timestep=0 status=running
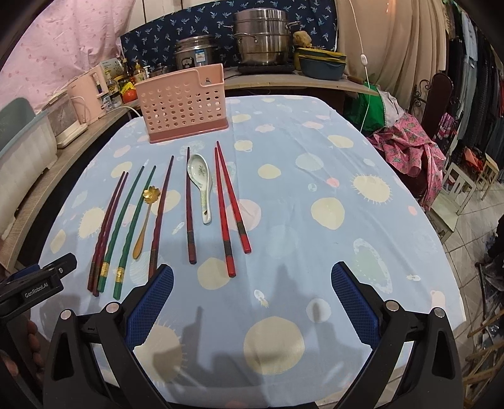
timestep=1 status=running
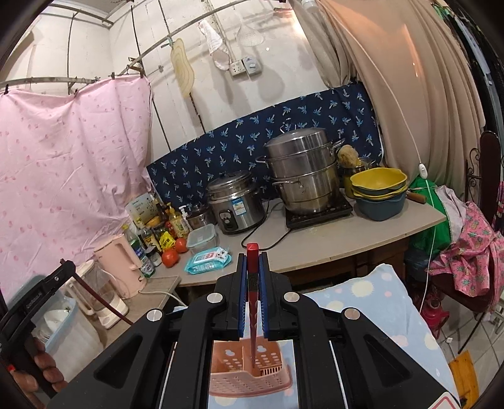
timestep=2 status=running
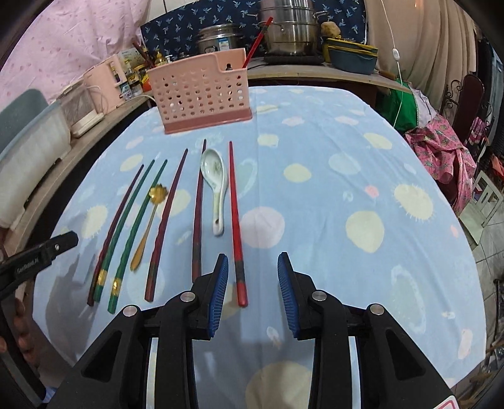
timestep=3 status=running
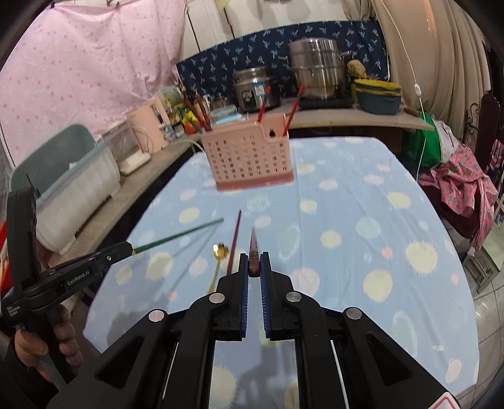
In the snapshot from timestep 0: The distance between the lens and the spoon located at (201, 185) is 27.5 cm.
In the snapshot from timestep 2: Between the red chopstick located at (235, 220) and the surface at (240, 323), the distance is 10.2 cm.
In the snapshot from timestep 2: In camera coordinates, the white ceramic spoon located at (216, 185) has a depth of 23.7 cm.
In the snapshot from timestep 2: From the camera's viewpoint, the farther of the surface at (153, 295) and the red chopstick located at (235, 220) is the red chopstick located at (235, 220).
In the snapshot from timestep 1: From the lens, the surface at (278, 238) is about 78.5 cm away.
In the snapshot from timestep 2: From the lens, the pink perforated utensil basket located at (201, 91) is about 29.8 cm away.
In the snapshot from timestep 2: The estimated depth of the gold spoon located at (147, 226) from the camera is 20.8 cm.
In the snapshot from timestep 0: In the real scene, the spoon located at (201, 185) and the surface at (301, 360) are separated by 25.0 cm, point to point.
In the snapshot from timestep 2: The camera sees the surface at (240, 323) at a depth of 13.5 cm.
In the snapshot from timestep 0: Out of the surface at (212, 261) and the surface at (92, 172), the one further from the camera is the surface at (92, 172).
